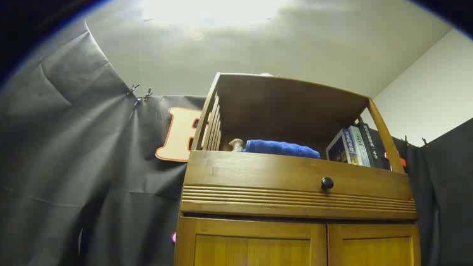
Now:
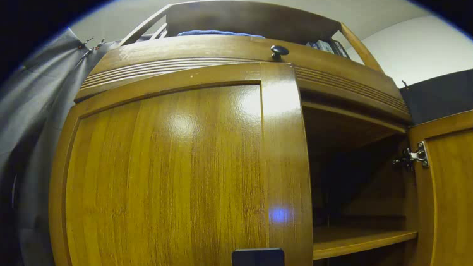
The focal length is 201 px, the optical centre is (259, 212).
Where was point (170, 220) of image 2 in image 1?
out of view
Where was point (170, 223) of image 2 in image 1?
out of view
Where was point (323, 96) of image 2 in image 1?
[355, 218]
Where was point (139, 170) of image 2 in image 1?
out of view
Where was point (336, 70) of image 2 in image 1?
[365, 188]
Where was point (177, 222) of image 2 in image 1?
out of view
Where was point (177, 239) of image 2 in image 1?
out of view
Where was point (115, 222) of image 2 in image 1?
out of view
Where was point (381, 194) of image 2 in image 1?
out of view
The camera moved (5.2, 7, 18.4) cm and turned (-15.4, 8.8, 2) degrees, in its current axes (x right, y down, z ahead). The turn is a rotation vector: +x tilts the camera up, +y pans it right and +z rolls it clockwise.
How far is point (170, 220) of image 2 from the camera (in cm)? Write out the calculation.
Match in image 1: out of view, so can't triangulate
Estimated depth ≈ 16.1 cm
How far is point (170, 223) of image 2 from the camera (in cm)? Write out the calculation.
Match in image 1: out of view, so can't triangulate
Estimated depth ≈ 16.1 cm
